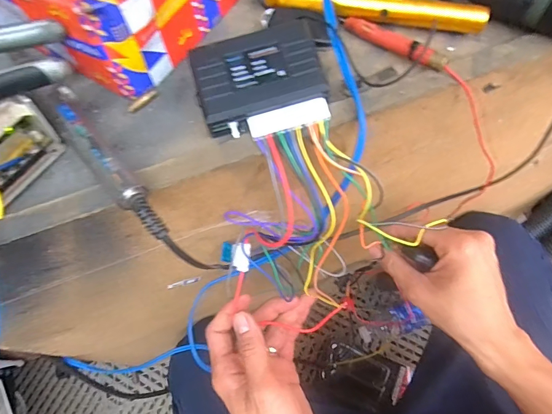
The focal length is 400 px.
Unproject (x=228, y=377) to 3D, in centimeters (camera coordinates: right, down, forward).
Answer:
(-4.1, 14.6, 34.0)

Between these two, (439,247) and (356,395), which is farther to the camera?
(356,395)

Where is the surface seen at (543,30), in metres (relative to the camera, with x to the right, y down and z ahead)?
(0.187, -0.123, 0.277)

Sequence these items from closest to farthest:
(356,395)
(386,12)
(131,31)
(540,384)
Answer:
(131,31)
(386,12)
(540,384)
(356,395)

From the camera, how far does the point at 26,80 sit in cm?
22.8

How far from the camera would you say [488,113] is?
0.341 metres

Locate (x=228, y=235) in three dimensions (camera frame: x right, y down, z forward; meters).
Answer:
(-0.044, 0.027, 0.371)

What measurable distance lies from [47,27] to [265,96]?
140 mm

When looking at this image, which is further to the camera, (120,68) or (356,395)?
(356,395)

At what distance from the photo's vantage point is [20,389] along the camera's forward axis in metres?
0.839

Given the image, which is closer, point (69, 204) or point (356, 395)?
point (69, 204)

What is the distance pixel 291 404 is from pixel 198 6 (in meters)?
0.318

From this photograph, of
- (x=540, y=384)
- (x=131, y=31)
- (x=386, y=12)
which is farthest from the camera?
(x=540, y=384)

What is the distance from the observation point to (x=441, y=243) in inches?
14.09

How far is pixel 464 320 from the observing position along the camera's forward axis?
35.3 cm

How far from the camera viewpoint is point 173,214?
29.7cm

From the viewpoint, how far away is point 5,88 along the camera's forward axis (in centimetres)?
23.3

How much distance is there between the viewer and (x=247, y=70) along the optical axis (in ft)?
0.865

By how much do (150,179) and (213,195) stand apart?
0.169 ft

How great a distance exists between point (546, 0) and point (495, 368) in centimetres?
29.1

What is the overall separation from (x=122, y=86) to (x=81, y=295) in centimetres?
20.0

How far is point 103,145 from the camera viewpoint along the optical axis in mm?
280

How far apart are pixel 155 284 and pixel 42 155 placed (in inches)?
7.34
